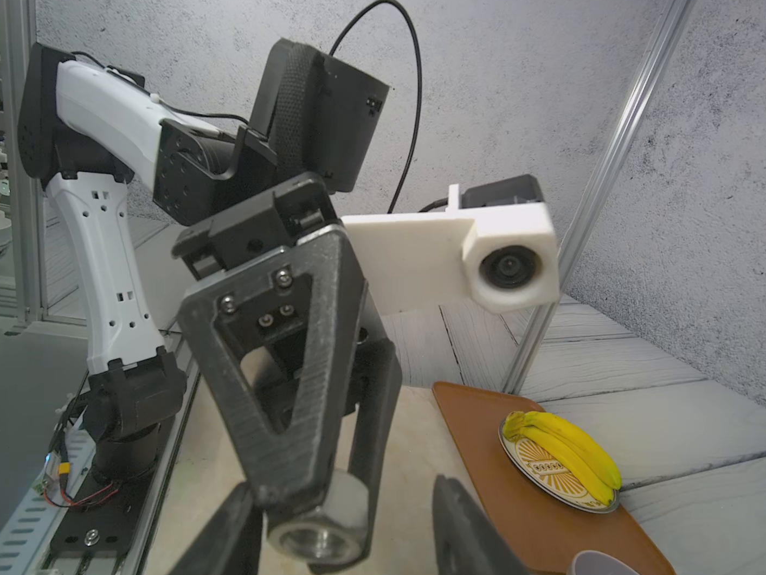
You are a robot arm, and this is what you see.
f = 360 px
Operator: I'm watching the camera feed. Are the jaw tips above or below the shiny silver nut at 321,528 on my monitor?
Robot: above
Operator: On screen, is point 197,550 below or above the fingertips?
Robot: below
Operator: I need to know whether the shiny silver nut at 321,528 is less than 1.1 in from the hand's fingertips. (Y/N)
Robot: Y
